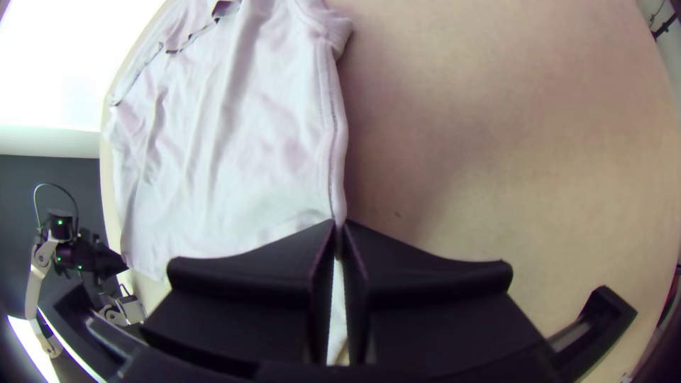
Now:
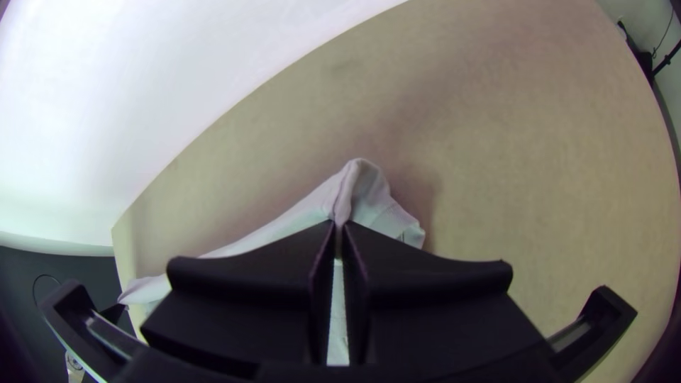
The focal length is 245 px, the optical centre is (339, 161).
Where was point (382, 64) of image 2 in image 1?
out of view
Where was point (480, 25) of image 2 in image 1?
out of view
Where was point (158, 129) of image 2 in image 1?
out of view
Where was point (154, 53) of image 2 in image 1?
out of view
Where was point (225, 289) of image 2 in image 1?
on the gripper
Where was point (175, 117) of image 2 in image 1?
out of view
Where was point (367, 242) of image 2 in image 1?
on the gripper
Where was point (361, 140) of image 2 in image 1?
out of view
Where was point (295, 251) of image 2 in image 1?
on the gripper
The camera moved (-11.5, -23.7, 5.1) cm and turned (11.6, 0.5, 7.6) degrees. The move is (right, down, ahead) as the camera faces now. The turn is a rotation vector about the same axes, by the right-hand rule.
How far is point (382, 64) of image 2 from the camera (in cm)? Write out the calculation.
Same point in image 1: out of view, so can't triangulate
Depth ≈ 19.9 cm
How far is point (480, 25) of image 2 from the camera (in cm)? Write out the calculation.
Same point in image 1: out of view, so can't triangulate
Depth ≈ 16.4 cm
